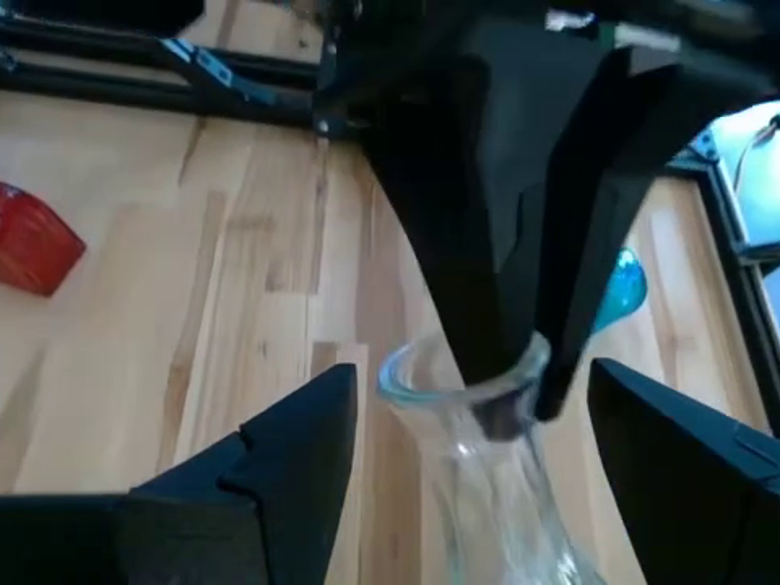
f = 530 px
Along the gripper's forward direction, how far do the fingertips have left to the red vase at column 15, row 236?
About 25 cm.
How should I move, left or right, to get my gripper in line with the red vase at column 15, row 236?
Left.
